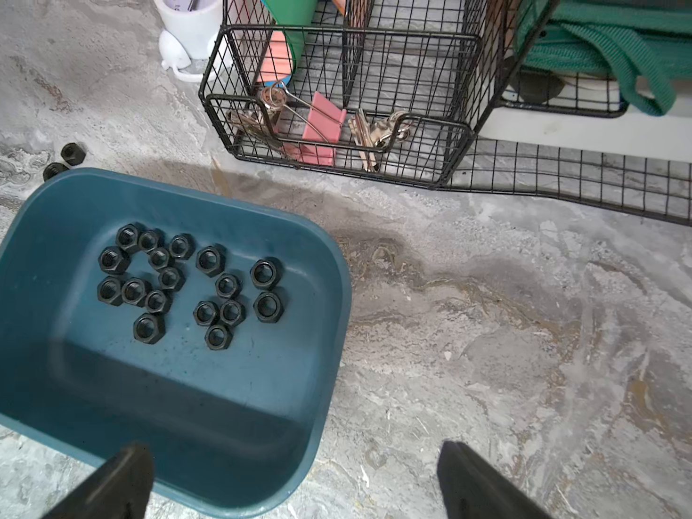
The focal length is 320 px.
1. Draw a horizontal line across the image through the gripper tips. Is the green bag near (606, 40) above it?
Yes.
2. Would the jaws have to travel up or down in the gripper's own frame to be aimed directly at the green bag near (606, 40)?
The gripper should go up.
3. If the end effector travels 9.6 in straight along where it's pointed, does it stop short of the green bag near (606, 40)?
No
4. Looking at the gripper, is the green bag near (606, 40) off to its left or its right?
From what I can see, right.
